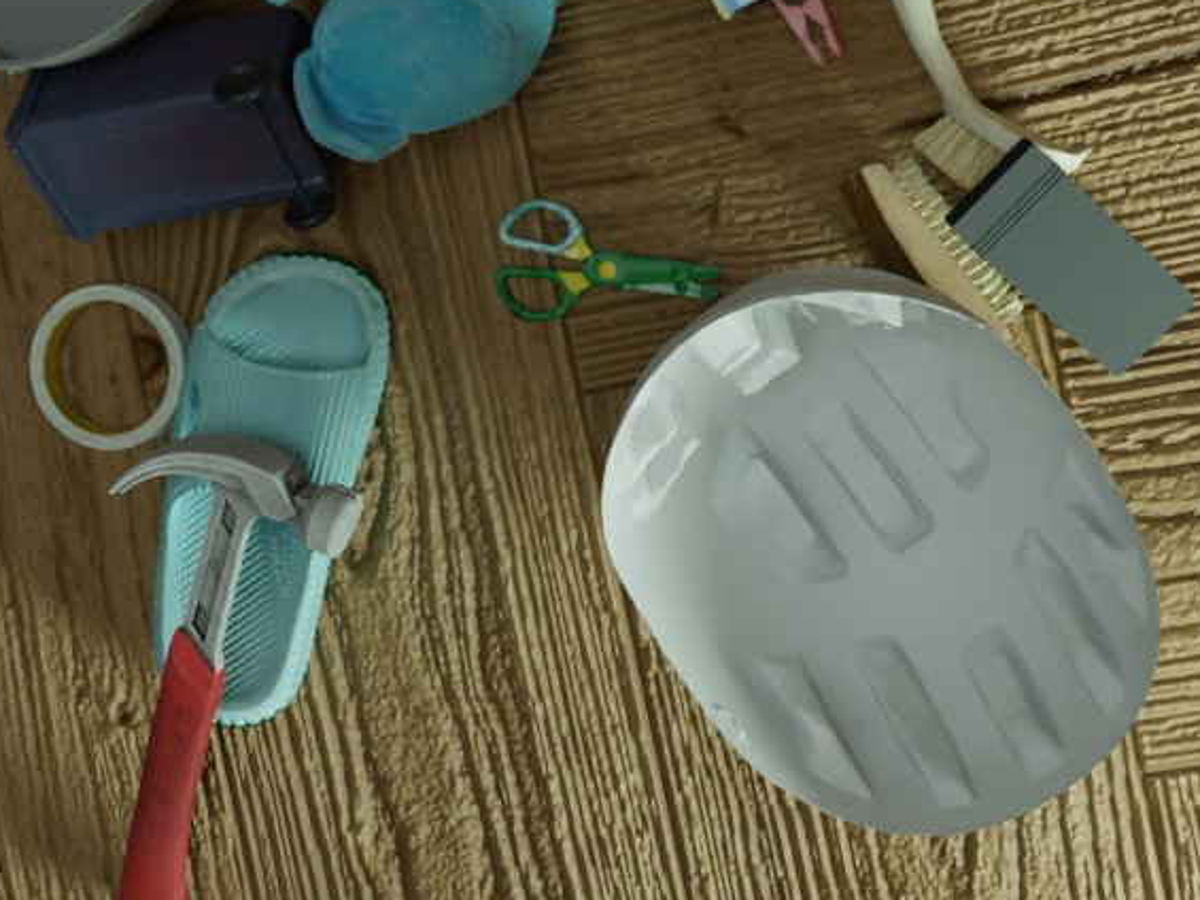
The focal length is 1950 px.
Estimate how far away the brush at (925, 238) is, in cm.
99.4
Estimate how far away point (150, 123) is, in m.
0.989
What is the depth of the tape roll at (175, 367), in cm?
110.5
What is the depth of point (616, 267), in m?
1.040
